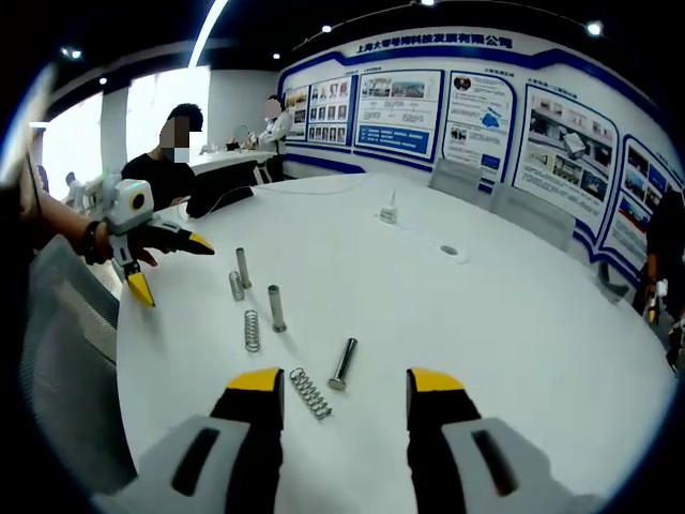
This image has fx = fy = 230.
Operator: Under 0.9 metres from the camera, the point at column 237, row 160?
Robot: no
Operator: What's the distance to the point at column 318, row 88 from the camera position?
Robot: 2.71 metres
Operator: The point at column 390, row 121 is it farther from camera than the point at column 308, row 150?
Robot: no
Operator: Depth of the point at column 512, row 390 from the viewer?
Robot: 0.18 metres
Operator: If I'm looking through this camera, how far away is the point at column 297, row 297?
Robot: 0.29 metres
